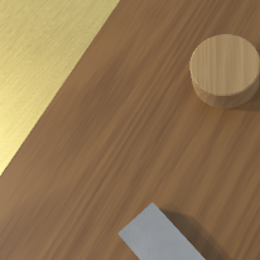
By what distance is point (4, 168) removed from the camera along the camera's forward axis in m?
0.367

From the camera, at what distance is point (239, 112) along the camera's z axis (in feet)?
1.121

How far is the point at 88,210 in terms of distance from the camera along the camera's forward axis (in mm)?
337

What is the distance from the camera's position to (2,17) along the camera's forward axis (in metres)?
0.426
